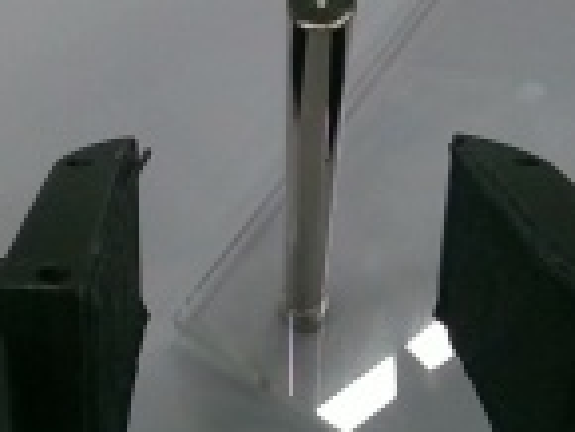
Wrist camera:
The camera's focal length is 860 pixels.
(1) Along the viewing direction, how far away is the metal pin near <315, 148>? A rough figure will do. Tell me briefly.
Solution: 0.08 metres or so.
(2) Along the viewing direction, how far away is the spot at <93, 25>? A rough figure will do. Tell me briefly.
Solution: 0.17 metres or so.
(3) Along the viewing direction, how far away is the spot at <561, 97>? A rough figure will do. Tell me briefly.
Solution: 0.16 metres or so.
